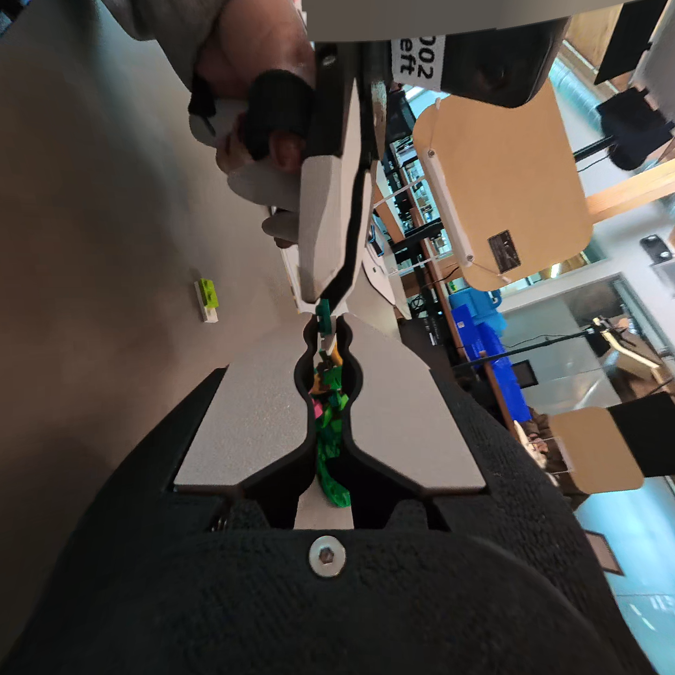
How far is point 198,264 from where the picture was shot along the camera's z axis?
0.188 meters

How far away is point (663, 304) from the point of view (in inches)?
128.15

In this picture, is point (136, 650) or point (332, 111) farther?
point (332, 111)

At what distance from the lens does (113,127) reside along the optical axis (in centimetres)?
16.4

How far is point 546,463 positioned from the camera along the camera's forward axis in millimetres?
1562

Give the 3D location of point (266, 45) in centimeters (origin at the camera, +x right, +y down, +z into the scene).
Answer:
(-3.3, -13.3, 14.3)

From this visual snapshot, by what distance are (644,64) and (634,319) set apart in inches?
149.35

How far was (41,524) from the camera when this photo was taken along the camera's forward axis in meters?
0.091

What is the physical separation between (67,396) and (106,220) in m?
0.083

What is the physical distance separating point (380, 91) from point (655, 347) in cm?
446.9

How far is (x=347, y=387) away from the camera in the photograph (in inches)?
4.20

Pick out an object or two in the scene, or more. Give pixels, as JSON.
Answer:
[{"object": "teal brick", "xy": [323, 312]}]

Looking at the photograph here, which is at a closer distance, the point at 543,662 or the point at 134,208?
the point at 543,662

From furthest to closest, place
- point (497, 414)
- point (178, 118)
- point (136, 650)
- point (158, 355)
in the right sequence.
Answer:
point (497, 414), point (178, 118), point (158, 355), point (136, 650)

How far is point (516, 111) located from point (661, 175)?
300.1 centimetres

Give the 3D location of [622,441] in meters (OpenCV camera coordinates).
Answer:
(1.182, 0.432, 1.356)

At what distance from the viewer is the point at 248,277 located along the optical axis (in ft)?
0.754

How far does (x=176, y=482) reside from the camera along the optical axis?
6.4 cm
